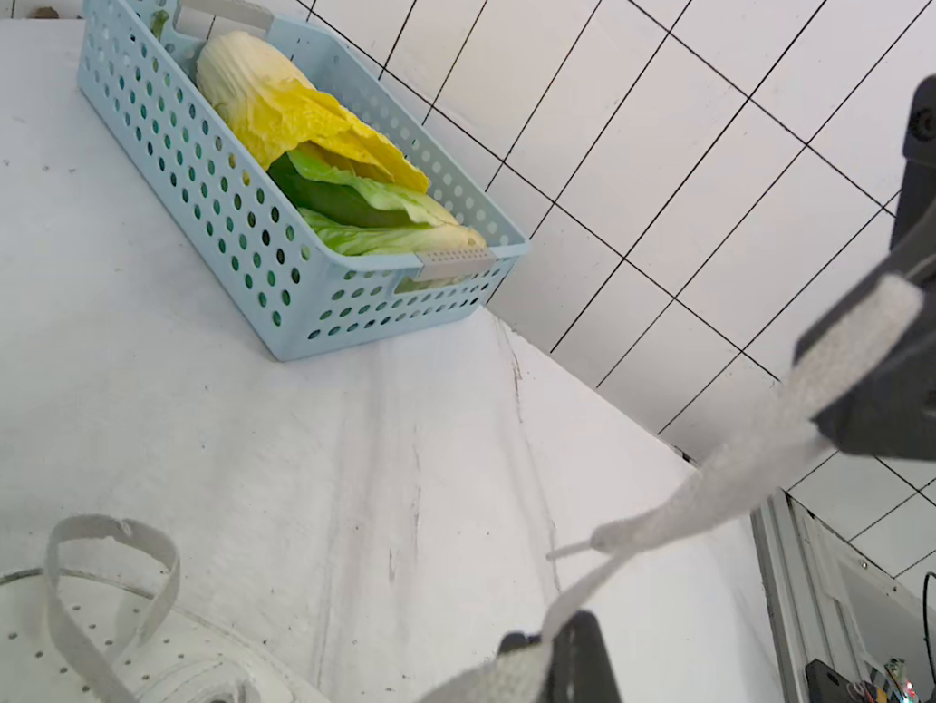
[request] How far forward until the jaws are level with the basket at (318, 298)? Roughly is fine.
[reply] Estimated 23 centimetres.
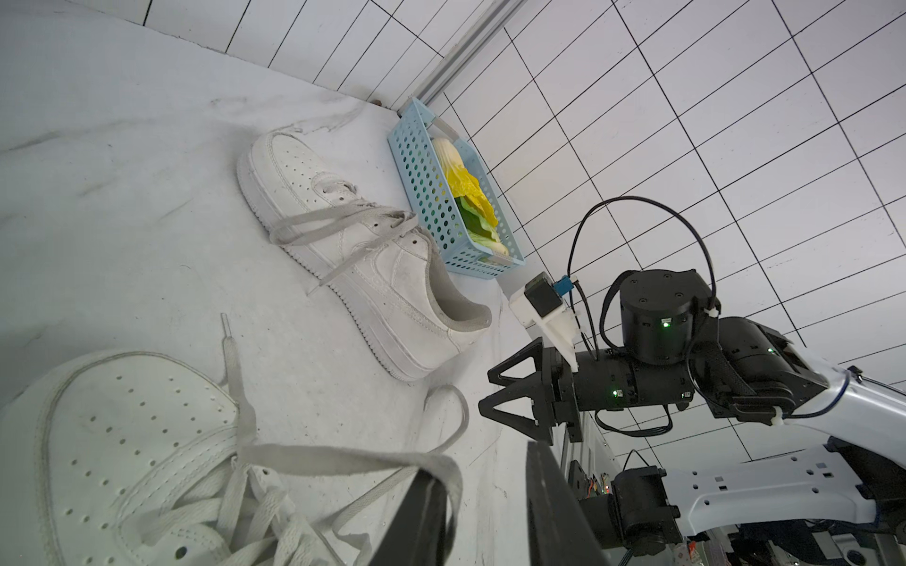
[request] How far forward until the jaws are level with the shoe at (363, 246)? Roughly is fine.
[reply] Estimated 21 centimetres.
